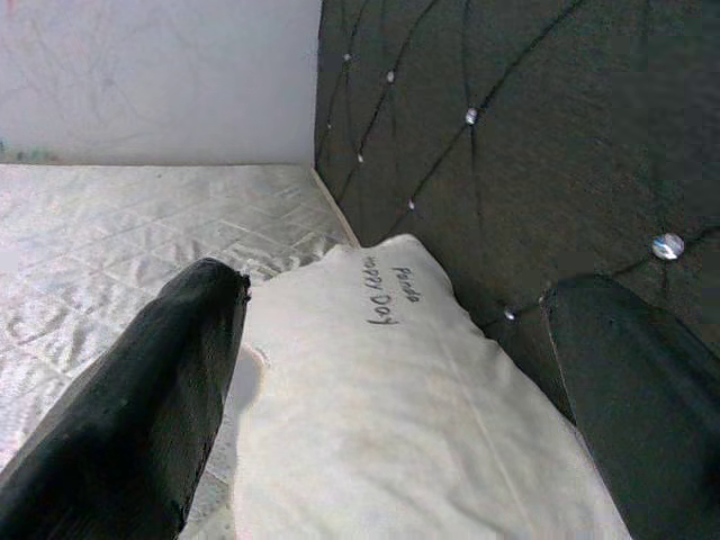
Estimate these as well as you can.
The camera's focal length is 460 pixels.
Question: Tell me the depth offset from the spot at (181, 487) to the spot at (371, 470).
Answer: About 286mm.

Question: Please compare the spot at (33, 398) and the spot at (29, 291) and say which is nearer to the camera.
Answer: The spot at (33, 398).

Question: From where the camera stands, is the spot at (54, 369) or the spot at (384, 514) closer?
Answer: The spot at (384, 514).

